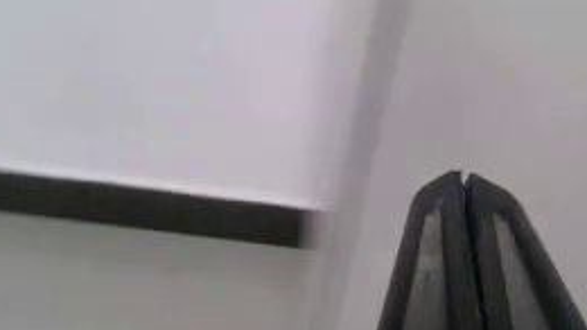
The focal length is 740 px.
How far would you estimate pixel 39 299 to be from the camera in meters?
1.029

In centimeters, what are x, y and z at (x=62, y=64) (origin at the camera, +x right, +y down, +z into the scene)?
(-24.2, -10.4, 83.7)

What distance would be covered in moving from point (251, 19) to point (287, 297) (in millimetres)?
428

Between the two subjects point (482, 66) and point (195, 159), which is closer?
point (482, 66)

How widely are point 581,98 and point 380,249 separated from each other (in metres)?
0.193

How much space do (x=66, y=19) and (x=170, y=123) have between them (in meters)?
0.153

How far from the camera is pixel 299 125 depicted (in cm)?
87.1

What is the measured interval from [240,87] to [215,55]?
0.046 meters

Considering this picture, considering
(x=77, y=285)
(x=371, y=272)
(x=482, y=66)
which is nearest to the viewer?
(x=482, y=66)

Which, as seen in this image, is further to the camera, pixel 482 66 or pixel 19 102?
pixel 19 102

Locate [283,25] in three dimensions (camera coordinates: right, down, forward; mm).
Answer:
(-8, -144, 797)

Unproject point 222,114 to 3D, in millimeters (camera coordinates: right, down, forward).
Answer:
(-78, -56, 867)

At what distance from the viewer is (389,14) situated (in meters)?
0.458

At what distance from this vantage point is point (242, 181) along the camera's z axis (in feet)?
3.041

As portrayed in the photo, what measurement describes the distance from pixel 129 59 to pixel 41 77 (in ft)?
0.324

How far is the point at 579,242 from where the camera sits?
57.9 centimetres

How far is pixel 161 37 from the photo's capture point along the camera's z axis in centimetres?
81.1

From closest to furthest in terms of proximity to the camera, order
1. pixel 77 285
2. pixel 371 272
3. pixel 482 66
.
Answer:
pixel 482 66
pixel 371 272
pixel 77 285

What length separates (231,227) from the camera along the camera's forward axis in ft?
3.277

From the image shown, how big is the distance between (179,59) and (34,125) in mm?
190

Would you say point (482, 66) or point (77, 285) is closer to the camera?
point (482, 66)

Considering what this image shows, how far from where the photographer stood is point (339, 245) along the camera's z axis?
1.896ft

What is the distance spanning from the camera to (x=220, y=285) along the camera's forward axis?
3.468 ft
